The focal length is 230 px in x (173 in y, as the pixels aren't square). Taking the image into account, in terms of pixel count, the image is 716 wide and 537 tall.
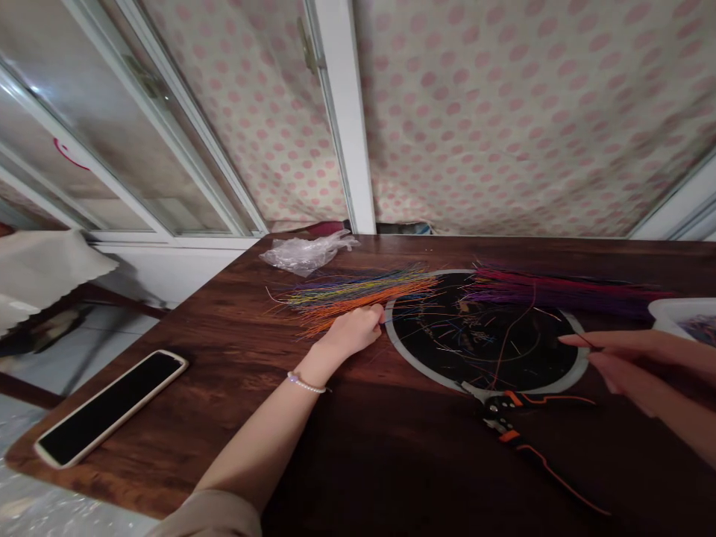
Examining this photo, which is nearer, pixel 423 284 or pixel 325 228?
pixel 423 284

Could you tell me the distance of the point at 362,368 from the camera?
1.126 ft

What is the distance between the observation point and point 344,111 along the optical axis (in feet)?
1.50

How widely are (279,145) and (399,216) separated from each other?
0.40 metres

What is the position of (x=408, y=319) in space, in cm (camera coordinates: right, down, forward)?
(8.9, 11.9, 41.0)

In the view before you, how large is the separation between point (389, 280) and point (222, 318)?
33.7cm

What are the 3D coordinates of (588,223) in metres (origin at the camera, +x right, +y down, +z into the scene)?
(0.678, -0.178, 0.652)

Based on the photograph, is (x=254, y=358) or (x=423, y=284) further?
(x=423, y=284)

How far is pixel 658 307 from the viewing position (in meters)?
0.31

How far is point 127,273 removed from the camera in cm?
126.0

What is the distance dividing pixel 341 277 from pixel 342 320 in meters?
0.21

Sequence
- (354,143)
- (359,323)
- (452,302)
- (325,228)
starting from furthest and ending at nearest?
1. (325,228)
2. (354,143)
3. (452,302)
4. (359,323)

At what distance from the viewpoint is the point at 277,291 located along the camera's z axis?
1.656ft

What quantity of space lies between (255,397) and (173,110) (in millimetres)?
823

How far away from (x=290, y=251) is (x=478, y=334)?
0.46 metres

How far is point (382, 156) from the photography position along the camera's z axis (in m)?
0.61

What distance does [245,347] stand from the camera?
1.312 feet

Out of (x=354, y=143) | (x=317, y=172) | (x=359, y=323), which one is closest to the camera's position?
(x=359, y=323)

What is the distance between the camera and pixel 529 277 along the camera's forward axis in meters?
0.42

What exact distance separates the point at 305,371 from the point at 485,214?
2.351 feet

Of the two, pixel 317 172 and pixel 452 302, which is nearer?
pixel 452 302

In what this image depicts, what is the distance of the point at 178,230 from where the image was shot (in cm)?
91.5

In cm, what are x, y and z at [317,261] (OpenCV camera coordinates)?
(-9.4, -2.0, 55.5)
